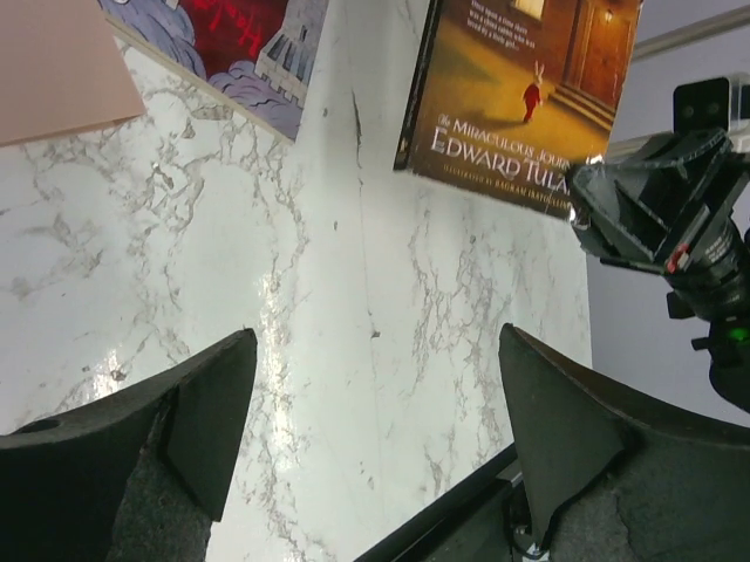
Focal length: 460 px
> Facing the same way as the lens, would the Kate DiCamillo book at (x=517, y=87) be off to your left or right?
Right
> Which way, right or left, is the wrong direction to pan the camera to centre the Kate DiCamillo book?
Left
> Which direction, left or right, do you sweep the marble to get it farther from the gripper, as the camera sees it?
Left
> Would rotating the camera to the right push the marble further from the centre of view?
Yes
